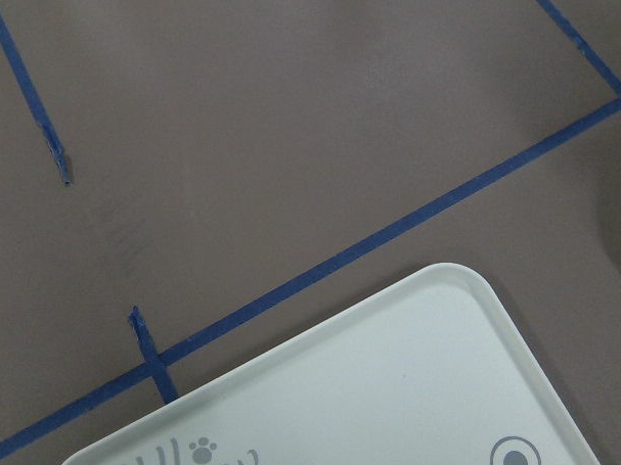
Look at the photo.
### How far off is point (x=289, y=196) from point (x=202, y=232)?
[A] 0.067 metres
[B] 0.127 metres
[A] 0.067 metres

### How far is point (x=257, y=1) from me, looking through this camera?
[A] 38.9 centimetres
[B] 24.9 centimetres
[A] 38.9 centimetres

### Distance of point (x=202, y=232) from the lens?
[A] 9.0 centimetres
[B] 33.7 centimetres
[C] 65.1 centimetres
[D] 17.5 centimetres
[B] 33.7 centimetres

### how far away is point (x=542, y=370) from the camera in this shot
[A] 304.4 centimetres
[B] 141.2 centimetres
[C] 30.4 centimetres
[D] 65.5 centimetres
[C] 30.4 centimetres

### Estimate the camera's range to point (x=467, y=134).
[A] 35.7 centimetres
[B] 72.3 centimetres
[A] 35.7 centimetres

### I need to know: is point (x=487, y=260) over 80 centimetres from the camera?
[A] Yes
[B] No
[B] No

